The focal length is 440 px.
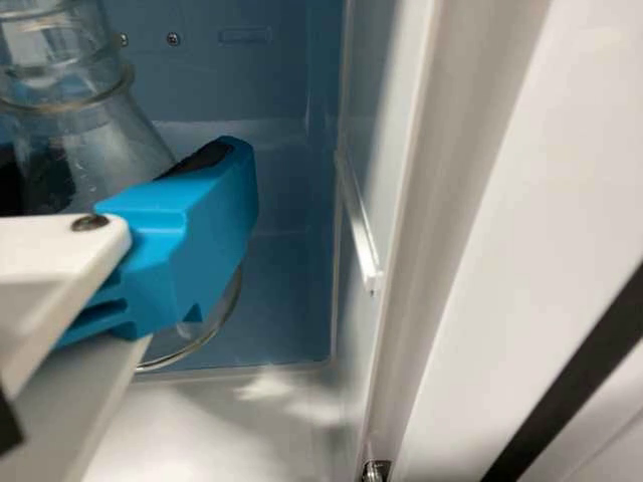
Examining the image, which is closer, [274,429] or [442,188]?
[442,188]

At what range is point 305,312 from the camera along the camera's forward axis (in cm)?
31.0

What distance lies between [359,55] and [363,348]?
9.9cm

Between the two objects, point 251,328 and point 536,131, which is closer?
point 536,131

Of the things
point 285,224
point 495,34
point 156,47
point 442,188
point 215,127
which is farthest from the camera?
point 285,224

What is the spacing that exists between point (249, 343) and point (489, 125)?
0.804 ft

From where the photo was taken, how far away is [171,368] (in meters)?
0.281

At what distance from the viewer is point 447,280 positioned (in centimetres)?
10.6

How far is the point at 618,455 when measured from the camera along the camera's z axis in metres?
0.082

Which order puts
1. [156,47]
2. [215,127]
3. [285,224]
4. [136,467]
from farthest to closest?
[285,224], [215,127], [156,47], [136,467]

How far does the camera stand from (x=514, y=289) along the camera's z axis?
0.086 metres

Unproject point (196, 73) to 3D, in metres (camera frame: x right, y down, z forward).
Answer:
(-0.079, -0.109, 0.286)

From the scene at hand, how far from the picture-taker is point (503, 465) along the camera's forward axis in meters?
0.109

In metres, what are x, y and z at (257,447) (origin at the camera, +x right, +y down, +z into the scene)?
(-0.034, 0.116, 0.248)

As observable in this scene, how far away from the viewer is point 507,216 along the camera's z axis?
0.083 m

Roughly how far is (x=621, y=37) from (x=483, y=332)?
0.210 ft

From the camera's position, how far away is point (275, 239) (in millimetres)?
364

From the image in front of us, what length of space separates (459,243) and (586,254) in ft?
0.100

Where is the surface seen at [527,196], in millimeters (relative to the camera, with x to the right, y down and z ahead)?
(37, -8, 77)

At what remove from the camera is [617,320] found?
68 millimetres

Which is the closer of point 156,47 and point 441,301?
point 441,301

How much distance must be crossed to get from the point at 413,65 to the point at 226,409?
0.237 meters

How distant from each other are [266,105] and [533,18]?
25.8 cm
